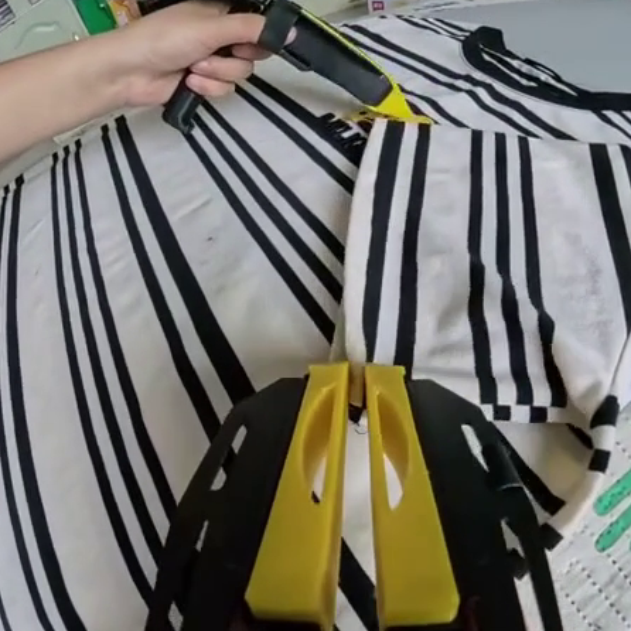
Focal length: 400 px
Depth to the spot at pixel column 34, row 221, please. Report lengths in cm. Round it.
44 centimetres
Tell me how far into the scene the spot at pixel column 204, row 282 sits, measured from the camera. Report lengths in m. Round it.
0.31 metres
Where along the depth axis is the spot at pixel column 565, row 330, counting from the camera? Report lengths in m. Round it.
0.22 metres
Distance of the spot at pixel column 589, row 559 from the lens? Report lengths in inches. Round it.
6 inches
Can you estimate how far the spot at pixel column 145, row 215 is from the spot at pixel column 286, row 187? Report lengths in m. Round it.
0.15 metres
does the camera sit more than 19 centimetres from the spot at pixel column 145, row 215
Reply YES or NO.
YES
